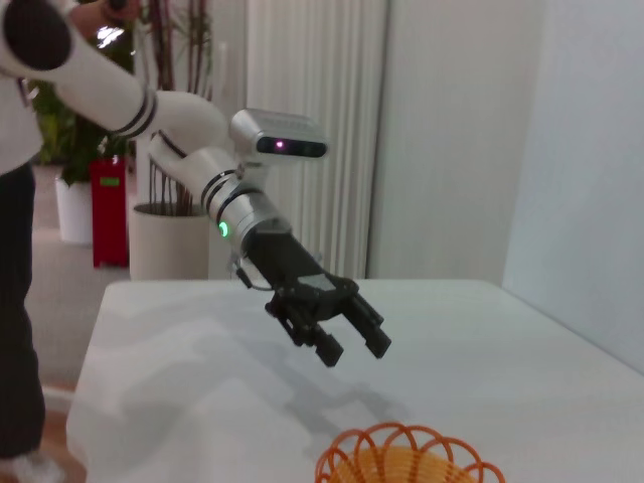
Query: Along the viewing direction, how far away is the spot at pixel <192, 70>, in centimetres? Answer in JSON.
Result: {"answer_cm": 234.3}
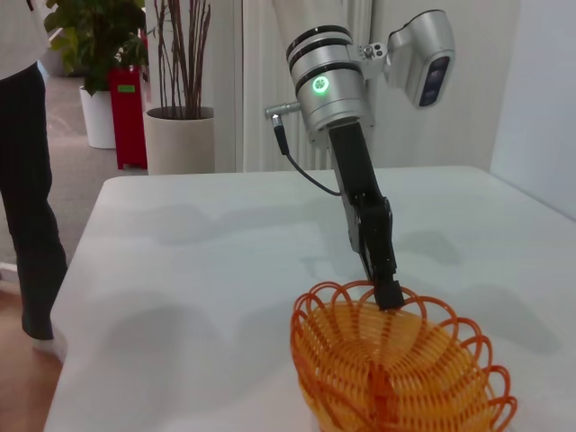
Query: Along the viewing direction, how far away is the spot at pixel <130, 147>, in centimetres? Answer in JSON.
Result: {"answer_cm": 295.3}
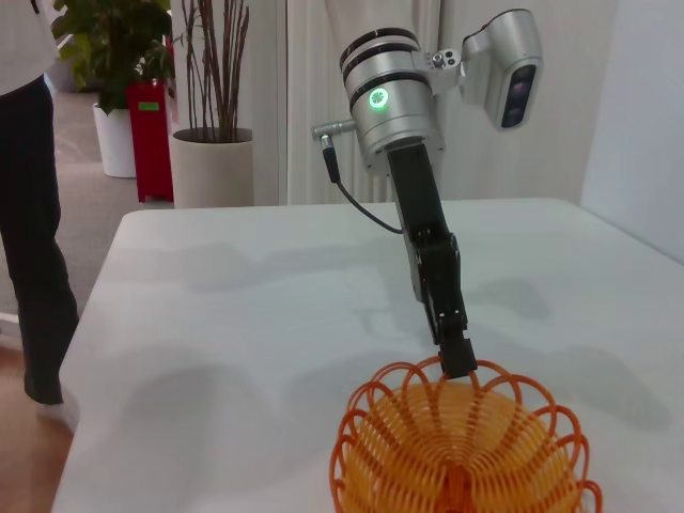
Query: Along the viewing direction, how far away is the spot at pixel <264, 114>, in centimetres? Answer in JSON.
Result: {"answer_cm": 211.5}
